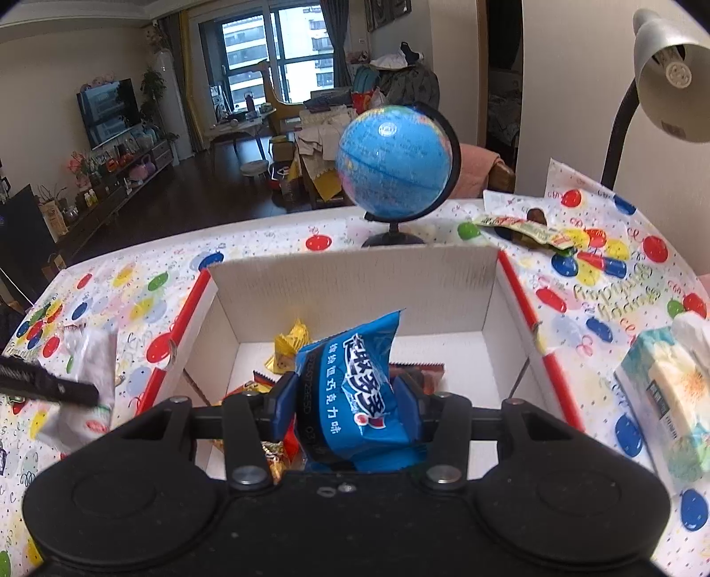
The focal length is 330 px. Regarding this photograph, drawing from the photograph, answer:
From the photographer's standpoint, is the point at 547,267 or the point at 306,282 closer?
the point at 306,282

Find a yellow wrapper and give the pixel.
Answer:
(291,344)

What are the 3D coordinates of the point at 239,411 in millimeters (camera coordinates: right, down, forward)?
(-31, 30, 85)

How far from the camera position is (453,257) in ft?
0.93

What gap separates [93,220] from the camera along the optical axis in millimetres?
2207

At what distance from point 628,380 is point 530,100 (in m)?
0.94

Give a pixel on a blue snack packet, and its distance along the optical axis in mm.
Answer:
(355, 381), 121 mm

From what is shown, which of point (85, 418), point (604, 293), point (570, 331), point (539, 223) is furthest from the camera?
point (539, 223)

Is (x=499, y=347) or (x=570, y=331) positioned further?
(x=570, y=331)

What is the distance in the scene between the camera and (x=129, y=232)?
2.38 meters

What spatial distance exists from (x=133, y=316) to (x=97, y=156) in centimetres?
345.2

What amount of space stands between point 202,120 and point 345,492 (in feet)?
16.81

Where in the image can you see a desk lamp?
(666,75)

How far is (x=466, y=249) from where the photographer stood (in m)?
0.28

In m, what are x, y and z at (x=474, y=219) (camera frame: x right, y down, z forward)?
(0.201, -0.133, 0.495)

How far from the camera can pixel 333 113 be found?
6.867 feet

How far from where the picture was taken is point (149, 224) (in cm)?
243.3

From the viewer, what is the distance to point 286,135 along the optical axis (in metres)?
3.71

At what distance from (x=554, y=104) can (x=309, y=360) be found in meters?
0.99

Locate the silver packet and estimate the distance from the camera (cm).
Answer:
(89, 368), 19.4 cm

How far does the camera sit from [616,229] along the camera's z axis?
0.38m

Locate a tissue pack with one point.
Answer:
[666, 390]

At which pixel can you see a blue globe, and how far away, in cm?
(393, 164), 31.5 cm
